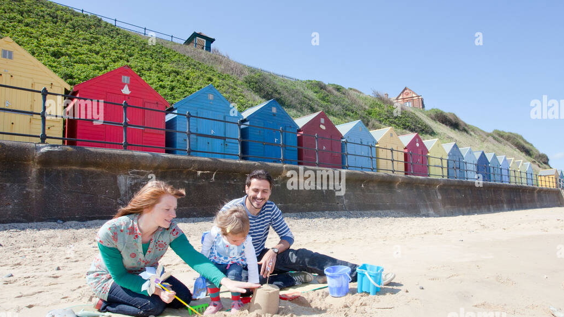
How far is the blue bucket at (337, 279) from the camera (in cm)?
294.7
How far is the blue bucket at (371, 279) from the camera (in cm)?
298.4
